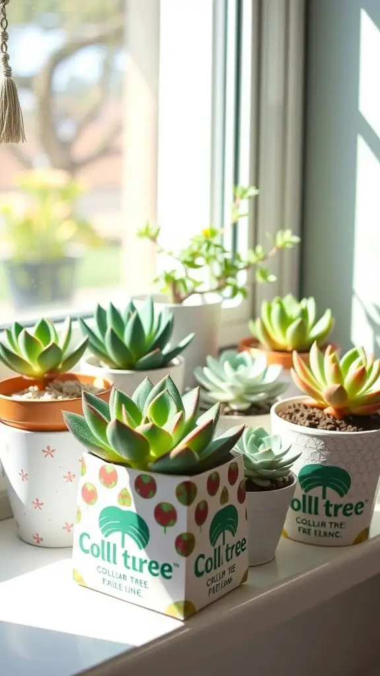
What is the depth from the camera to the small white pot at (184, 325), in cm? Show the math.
Opposite edges: (189, 301), (188, 389)
Real span across the view ≈ 8.3 cm
Span in pixels = √((189 - 188)² + (389 - 301)²) = 88 px
Focal length ≈ 1430 px
Distance = focal length · real span / span in pixels = 1430 · 8.3 / 88 = 134.9 cm
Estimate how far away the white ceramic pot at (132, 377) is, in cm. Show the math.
Opposite edges: (81, 371), (184, 371)
Real span across the view ≈ 8.6 cm
Span in pixels = 184 - 81 = 103 px
Distance = focal length · real span / span in pixels = 1430 · 8.6 / 103 = 119.4 cm
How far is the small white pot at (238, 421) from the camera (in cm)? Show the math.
Opposite edges: (217, 425), (270, 422)
Real span across the view ≈ 4.6 cm
Span in pixels = √((270 - 217)² + (425 - 422)²) = 53 px
Distance = focal length · real span / span in pixels = 1430 · 4.6 / 53 = 124.1 cm
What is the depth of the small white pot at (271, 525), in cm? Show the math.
Opposite edges: (293, 475), (249, 566)
Real span across the view ≈ 7.7 cm
Span in pixels = √((293 - 249)² + (566 - 475)²) = 101 px
Distance = focal length · real span / span in pixels = 1430 · 7.7 / 101 = 109.0 cm
